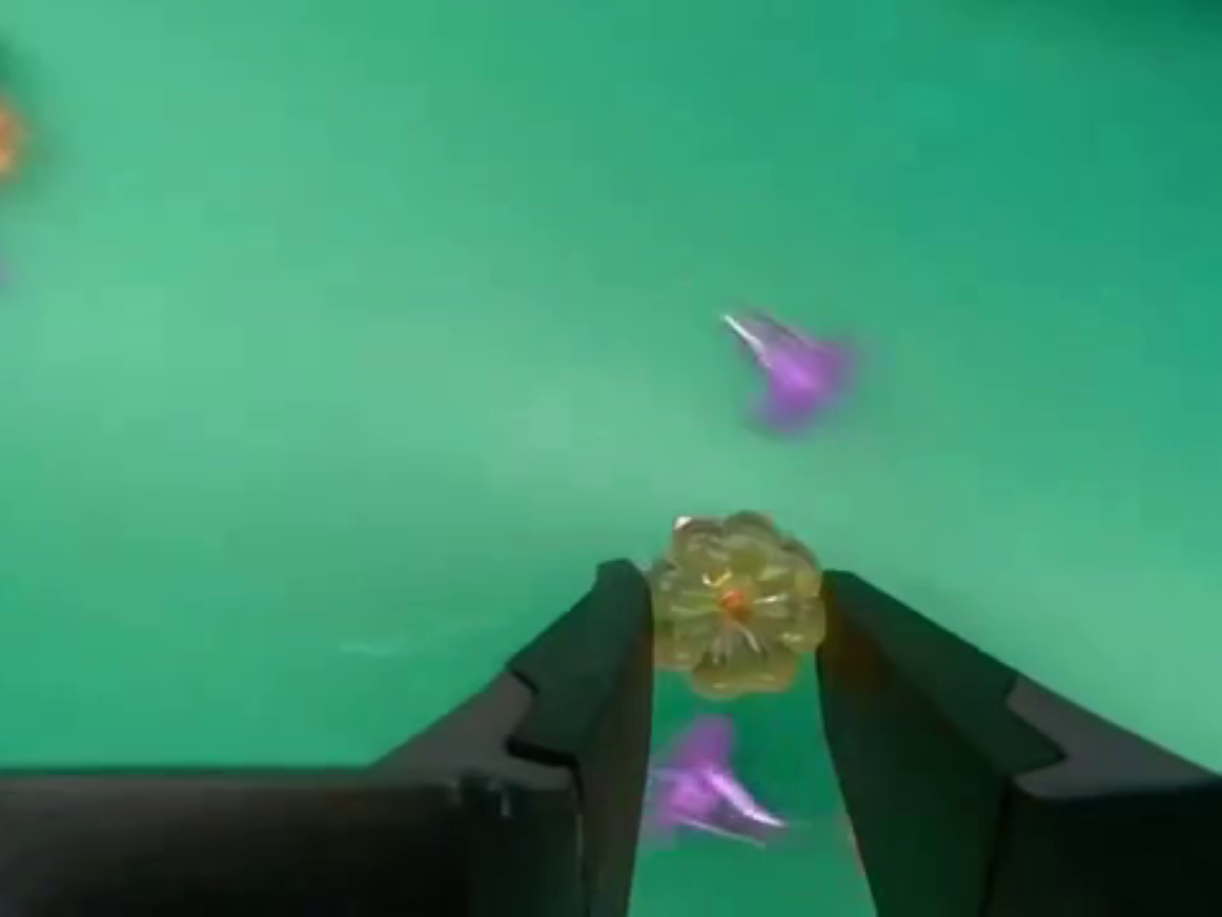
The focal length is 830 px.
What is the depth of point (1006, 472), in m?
0.135
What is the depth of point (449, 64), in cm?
15.6
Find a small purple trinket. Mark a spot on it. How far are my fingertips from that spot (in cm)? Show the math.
Where the fingertips would meet: at (743, 602), depth: about 10.9 cm
Small purple trinket: at (698, 798), depth: about 13.0 cm
Ahead = object depth - fingertip depth = 13.0 - 10.9 = 2.1 cm
Right of the fingertips: about -0.5 cm
Down from the fingertips: about 3.5 cm
Straight-line distance = sqrt(ahead^2 + right^2 + down^2) = sqrt(2.1^2 + (-0.5)^2 + 3.5^2) = 4.1 cm
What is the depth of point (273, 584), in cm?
14.3
